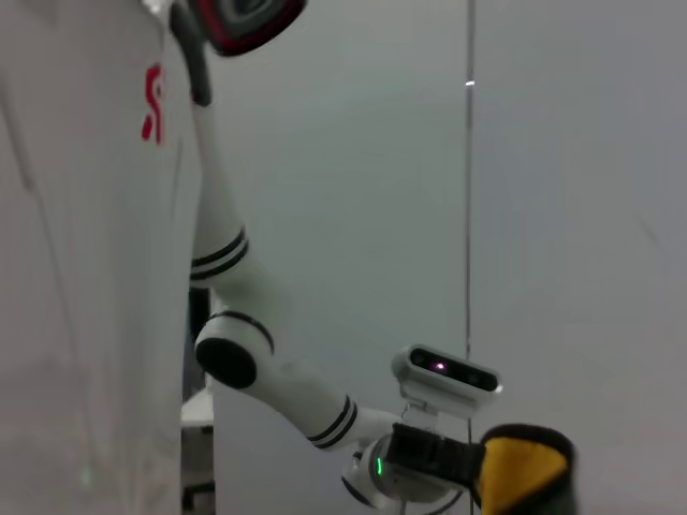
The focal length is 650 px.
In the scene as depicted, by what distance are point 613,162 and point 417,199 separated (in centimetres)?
26.4

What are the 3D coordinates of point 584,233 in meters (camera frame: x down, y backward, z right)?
(-0.035, -0.880, 0.314)

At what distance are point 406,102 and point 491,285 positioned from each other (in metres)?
0.282

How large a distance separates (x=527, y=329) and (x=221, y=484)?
0.504 meters

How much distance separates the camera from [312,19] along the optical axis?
924 mm

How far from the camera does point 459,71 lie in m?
0.897

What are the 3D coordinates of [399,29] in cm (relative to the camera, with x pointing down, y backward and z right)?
(-31.9, -90.6, 6.8)

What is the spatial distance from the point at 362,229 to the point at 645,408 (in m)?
0.449

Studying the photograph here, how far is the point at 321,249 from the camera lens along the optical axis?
0.931 metres

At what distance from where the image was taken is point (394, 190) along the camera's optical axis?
0.916 metres

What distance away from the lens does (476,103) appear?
0.898 metres

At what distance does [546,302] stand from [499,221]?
12.7cm

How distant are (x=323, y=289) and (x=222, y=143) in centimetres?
26.0

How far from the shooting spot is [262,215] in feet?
3.088

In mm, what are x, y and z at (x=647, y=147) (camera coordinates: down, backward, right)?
(-148, -870, 393)

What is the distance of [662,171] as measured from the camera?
867mm

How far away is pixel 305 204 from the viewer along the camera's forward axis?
93.4 centimetres

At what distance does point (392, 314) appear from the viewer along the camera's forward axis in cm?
92.0
